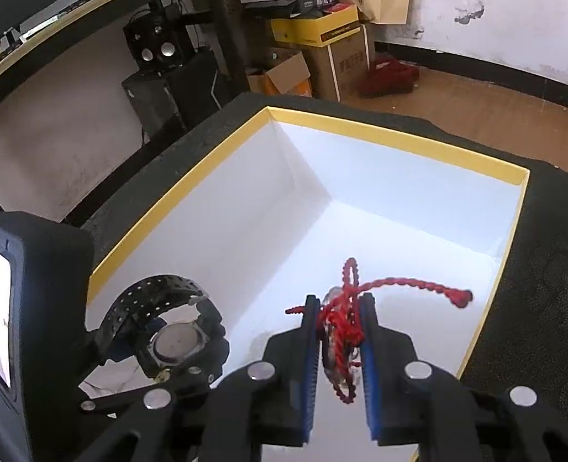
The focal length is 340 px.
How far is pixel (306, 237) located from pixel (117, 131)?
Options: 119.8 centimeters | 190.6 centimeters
119.8 centimeters

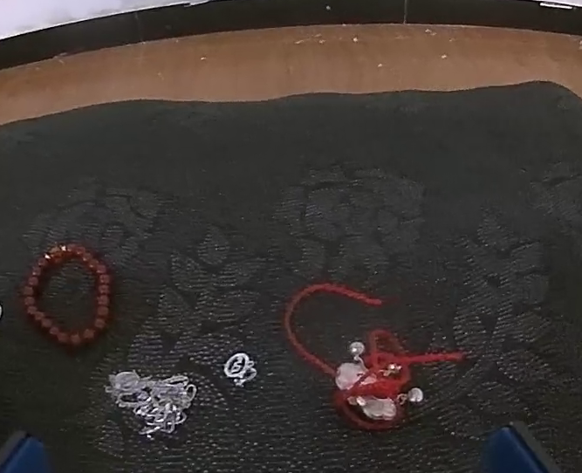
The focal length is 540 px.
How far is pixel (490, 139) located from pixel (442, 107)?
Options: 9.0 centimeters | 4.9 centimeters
4.9 centimeters

